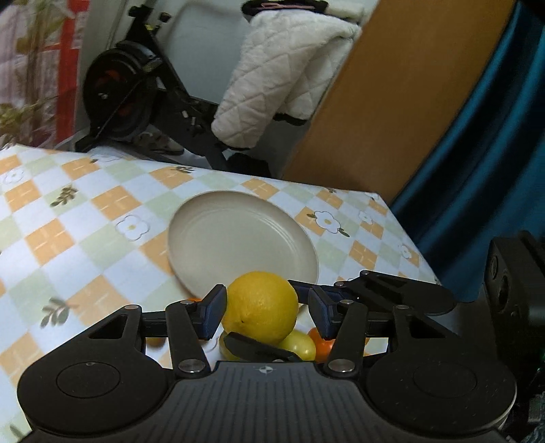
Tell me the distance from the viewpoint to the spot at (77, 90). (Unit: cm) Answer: About 66.0 cm
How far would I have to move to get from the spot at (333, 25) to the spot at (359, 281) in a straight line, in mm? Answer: About 748 mm
